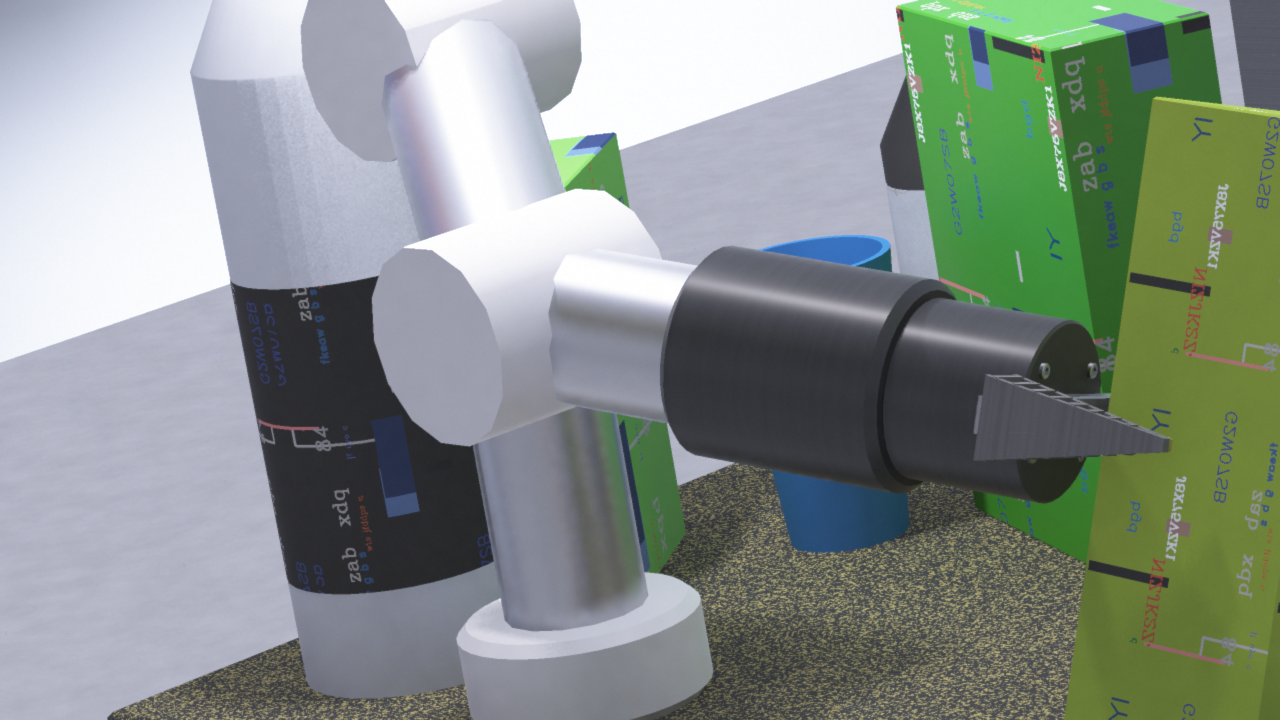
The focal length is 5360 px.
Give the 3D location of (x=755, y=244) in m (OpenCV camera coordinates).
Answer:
(0.147, -0.147, 6.838)

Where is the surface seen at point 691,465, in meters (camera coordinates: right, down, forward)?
(0.056, 0.115, 5.822)

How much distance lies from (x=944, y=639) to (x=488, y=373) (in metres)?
0.275

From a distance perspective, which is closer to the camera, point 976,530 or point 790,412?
point 790,412

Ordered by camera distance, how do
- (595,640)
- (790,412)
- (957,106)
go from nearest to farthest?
(790,412) < (595,640) < (957,106)

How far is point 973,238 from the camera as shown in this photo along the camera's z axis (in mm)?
1992

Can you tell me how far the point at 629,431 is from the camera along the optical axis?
6.643ft

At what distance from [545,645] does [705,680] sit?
0.209ft

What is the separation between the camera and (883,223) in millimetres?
6830

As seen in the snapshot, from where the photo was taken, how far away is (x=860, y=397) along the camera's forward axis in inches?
64.39

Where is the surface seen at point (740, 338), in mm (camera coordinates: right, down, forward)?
(31, -7, 1657)

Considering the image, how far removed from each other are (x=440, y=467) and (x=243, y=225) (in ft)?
0.368

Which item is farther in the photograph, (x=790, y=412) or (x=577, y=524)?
(x=577, y=524)

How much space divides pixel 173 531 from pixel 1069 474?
432.4 centimetres

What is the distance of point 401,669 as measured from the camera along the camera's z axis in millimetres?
1944

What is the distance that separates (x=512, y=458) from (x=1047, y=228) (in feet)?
0.708

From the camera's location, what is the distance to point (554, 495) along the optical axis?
185.7 cm

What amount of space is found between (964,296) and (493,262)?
35.8 cm

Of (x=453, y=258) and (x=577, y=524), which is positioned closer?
(x=453, y=258)

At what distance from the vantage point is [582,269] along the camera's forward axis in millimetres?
1705

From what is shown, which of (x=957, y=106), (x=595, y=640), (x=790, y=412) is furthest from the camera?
(x=957, y=106)

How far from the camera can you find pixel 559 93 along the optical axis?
1.867m

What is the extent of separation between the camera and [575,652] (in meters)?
1.851
